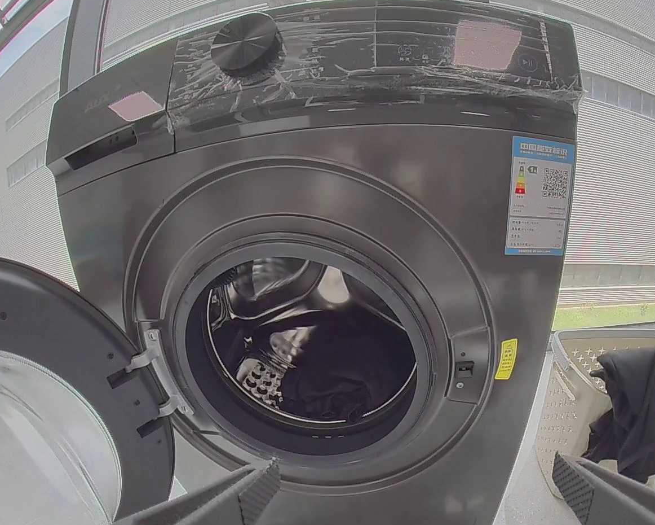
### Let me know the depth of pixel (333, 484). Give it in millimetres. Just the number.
375

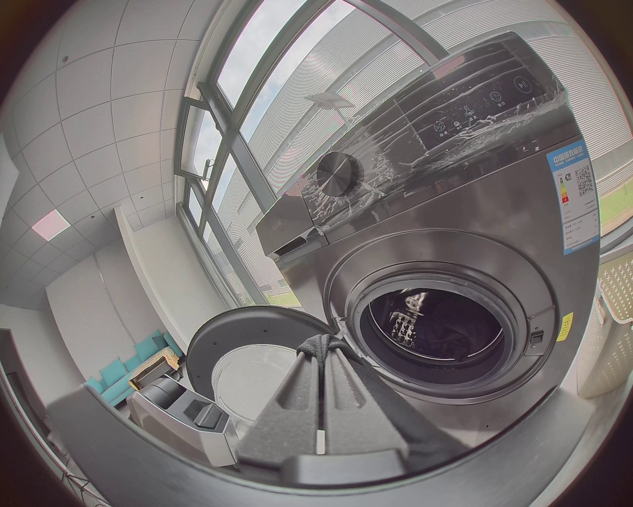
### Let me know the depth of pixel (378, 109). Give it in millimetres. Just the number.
152

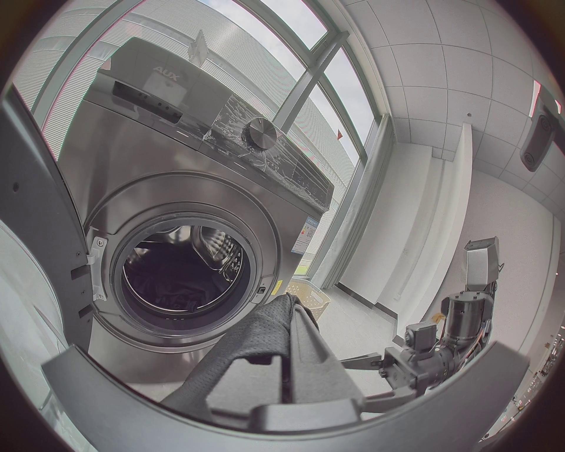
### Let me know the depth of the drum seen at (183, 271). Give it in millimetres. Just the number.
422

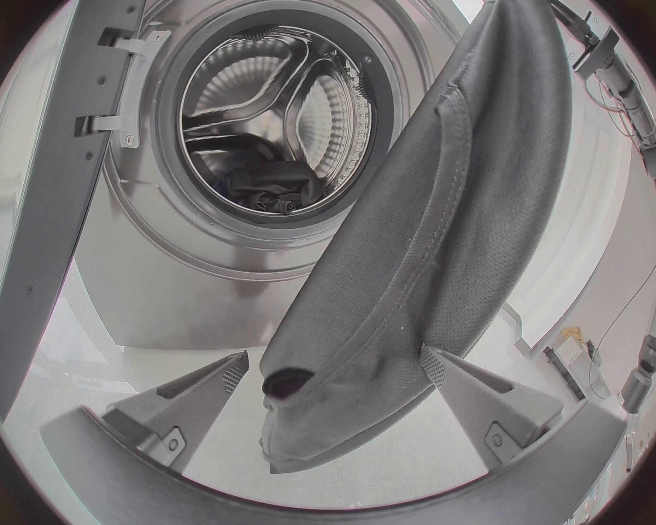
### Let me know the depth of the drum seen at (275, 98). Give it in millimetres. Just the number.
330

